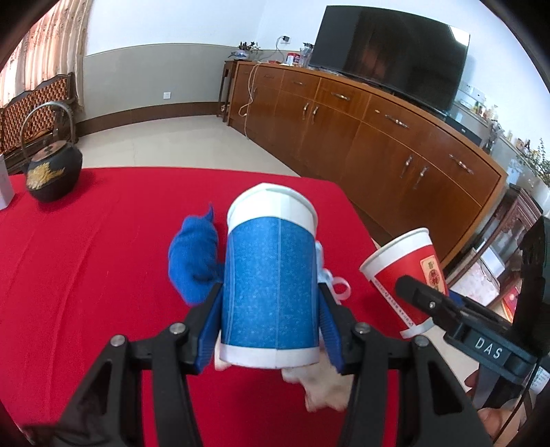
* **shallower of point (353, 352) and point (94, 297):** point (353, 352)
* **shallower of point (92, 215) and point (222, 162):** point (92, 215)
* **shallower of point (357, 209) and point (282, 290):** point (282, 290)
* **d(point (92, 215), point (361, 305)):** 42.6 cm
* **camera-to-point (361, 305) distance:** 23.9 cm
